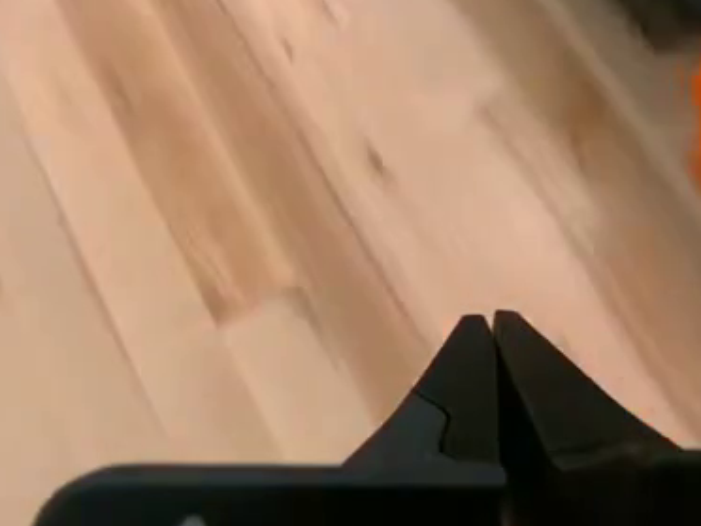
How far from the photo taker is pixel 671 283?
0.809ft

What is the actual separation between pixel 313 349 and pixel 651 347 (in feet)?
0.480

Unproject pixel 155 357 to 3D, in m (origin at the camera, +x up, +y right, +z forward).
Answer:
(-0.044, -0.090, 0.299)

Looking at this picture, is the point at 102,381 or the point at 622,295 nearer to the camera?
the point at 622,295

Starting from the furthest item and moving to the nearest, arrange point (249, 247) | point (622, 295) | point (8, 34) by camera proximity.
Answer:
point (8, 34), point (249, 247), point (622, 295)

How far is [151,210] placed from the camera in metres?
0.311

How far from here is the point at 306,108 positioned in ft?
0.981

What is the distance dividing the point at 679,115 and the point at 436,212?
0.385 ft

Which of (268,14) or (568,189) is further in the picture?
(268,14)

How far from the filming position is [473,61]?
0.282 metres

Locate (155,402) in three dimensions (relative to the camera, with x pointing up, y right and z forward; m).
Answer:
(-0.064, -0.089, 0.296)

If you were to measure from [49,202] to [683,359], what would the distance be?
31.0 cm

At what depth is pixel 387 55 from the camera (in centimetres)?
29.3

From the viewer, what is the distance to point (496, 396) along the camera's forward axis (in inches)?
3.05

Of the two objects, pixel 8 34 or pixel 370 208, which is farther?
pixel 8 34

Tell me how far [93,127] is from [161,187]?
0.053m

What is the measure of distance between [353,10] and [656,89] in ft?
0.494

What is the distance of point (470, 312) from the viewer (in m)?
0.266

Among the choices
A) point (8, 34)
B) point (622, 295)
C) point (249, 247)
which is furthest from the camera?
point (8, 34)

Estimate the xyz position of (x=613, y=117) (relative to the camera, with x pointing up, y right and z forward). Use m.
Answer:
(0.066, 0.119, 0.262)

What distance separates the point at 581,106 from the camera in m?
0.266

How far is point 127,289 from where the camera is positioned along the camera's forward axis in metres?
0.308

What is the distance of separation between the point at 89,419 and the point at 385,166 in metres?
0.182
